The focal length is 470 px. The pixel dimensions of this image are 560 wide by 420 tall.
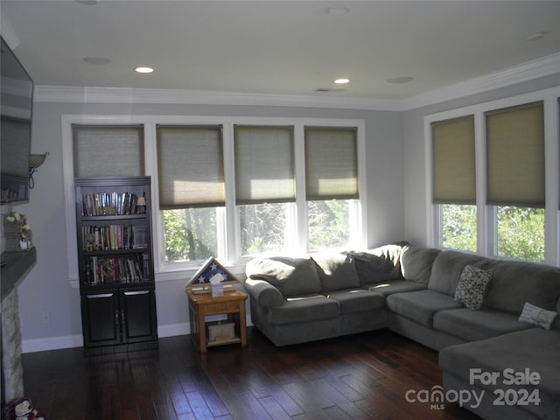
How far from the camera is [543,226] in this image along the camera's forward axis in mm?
4535

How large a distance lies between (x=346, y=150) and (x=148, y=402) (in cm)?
381

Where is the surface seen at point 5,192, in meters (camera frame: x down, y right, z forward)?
(-0.09, -1.48, 2.54)

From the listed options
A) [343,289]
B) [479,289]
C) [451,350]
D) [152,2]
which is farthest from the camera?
[343,289]

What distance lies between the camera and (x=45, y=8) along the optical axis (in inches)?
110

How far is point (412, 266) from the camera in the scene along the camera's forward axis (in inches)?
221

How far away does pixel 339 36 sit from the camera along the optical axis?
3.47 m

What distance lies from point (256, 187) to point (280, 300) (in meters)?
1.49

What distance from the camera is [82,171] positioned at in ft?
16.5

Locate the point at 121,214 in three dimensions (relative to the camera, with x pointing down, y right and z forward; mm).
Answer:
(50, -1666, 4945)

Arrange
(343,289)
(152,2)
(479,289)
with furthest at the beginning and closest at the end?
(343,289) > (479,289) > (152,2)

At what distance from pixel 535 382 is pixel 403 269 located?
290 cm

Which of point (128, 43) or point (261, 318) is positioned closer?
point (128, 43)

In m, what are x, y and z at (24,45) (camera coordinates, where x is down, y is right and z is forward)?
(-1.20, -1.86, 3.43)

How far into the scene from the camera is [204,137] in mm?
5426

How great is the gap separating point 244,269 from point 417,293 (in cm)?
200

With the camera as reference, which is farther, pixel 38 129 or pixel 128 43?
pixel 38 129

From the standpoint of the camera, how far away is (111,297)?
4852 mm

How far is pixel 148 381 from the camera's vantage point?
411 centimetres

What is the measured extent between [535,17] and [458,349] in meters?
2.38

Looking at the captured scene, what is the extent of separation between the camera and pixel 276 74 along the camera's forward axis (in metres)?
4.58

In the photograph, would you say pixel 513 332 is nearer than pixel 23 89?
No

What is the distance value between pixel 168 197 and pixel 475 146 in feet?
11.3
